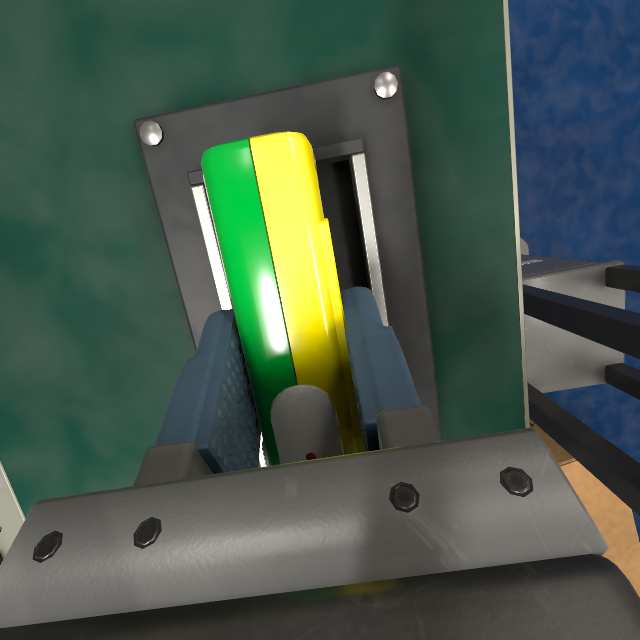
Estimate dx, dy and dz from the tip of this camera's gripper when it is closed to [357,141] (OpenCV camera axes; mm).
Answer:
(23, -81, 18)

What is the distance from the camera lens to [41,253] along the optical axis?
0.590 feet

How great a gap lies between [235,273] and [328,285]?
1.07 inches

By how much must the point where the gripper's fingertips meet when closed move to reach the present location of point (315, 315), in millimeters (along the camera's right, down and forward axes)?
(6, -8, -26)

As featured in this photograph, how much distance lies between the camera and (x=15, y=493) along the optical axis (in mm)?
213

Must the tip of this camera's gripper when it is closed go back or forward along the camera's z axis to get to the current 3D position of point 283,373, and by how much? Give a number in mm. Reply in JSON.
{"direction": "back", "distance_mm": 22}

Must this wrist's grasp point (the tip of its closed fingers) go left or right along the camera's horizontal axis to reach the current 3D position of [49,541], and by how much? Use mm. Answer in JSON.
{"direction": "left", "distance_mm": 39}

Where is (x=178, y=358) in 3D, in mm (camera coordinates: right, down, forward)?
(-76, 21, 192)

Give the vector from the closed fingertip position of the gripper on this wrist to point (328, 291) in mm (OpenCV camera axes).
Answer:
(10, -16, -25)

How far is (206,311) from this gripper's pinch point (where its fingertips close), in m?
0.068

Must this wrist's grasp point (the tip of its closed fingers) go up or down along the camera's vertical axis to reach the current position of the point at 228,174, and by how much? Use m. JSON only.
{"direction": "up", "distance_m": 0.047}

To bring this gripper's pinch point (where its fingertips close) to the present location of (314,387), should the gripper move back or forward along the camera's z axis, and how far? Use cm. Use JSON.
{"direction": "back", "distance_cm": 2.2}

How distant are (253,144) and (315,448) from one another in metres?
0.090

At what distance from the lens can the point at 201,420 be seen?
0.281 ft

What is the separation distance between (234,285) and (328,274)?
1.09 inches

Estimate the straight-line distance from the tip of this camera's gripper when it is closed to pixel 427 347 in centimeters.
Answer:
8.0

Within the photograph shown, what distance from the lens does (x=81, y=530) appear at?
0.062 m

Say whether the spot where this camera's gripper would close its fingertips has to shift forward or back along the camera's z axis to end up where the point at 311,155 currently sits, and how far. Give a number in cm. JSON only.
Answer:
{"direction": "back", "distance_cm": 2.9}

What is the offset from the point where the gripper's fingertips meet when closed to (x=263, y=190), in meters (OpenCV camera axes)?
(-0.008, -0.043, -0.032)

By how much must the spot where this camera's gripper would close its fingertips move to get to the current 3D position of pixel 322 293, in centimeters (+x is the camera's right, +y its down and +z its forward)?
(0.9, -1.5, -2.6)
